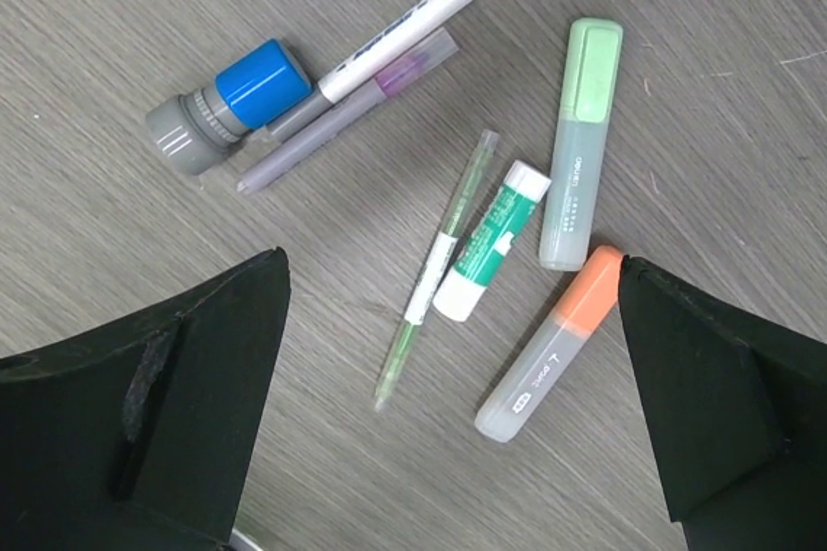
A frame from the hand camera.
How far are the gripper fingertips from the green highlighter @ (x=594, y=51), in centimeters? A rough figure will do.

14 cm

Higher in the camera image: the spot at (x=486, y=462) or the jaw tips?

The jaw tips

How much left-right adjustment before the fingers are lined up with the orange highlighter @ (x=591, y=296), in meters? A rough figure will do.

Right: 0.07 m

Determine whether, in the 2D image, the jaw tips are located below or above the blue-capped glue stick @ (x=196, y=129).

Below

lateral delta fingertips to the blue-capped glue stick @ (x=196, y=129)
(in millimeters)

Left: 105 mm

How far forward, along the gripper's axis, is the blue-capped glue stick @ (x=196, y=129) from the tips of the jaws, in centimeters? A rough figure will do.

9 cm

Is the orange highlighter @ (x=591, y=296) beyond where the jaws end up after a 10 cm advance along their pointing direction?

No

